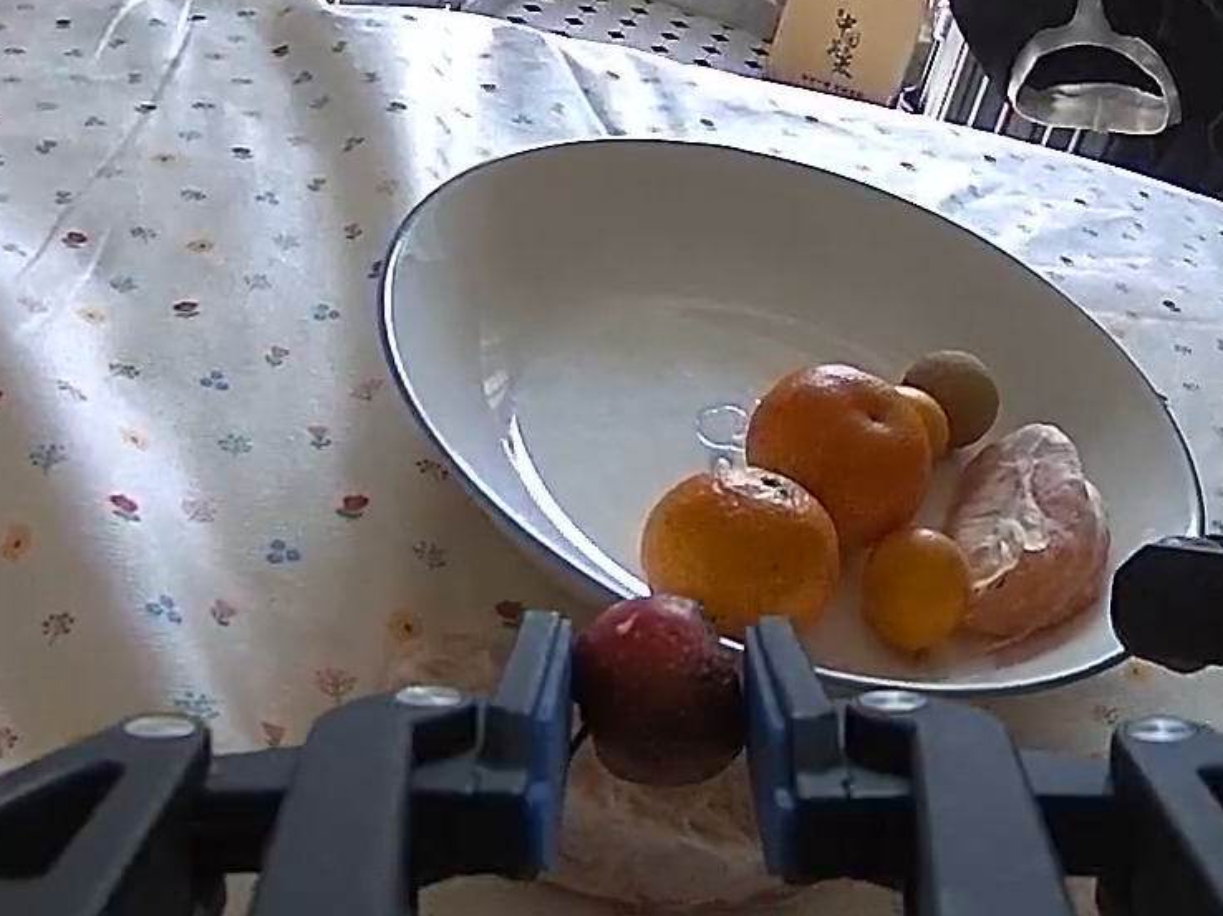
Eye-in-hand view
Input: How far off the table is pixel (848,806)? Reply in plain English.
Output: It's 11.3 cm up.
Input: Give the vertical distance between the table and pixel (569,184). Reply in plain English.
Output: Its height is 3.1 cm.
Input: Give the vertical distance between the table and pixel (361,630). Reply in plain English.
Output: It's 0.0 cm up.
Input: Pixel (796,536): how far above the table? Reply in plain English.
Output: Its height is 3.8 cm.
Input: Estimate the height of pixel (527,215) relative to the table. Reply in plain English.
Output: Its height is 2.8 cm.
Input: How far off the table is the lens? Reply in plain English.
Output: It's 19.2 cm up.
